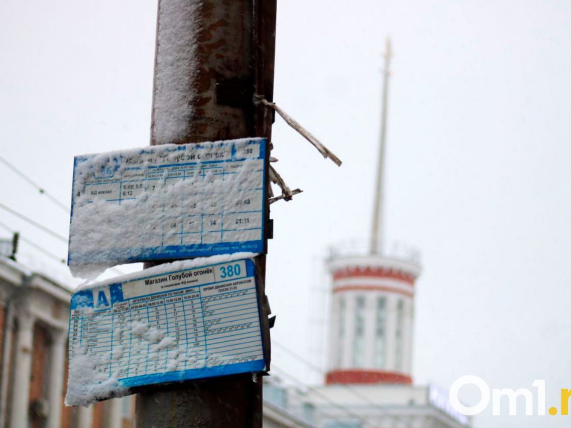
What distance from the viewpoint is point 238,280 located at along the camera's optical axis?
4364 mm

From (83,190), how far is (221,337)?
56 centimetres

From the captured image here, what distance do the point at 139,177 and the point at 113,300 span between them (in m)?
0.28

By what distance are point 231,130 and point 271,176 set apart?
194 mm

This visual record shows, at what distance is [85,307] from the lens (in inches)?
178

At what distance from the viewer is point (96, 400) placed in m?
4.48

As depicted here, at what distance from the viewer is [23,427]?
197 ft

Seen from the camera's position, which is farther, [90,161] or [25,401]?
[25,401]

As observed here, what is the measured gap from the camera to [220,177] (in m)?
4.50

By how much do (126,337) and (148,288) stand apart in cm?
11

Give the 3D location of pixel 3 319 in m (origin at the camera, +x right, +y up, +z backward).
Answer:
(-7.48, -2.81, -60.05)

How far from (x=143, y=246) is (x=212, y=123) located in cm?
32

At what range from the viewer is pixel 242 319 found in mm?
4332

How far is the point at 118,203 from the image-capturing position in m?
4.61

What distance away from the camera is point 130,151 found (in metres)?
4.65

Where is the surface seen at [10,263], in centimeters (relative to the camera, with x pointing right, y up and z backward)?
(-745, -135, -6142)

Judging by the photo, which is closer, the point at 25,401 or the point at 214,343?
the point at 214,343

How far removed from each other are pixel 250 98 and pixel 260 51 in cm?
17

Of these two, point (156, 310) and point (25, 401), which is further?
point (25, 401)

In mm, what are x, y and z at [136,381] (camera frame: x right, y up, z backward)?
(-287, -323, -4376)

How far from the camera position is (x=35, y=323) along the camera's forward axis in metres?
63.3
